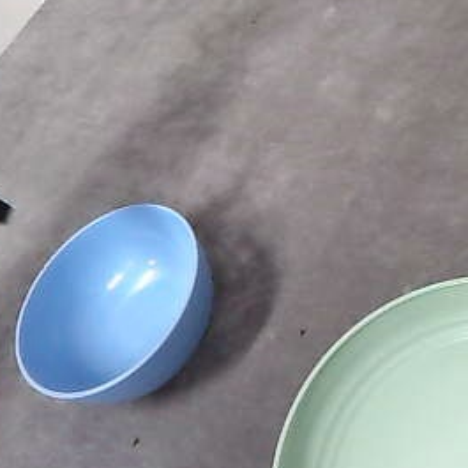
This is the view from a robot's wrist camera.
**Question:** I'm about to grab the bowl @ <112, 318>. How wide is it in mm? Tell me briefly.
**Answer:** The bowl @ <112, 318> measures 130 millimetres across.

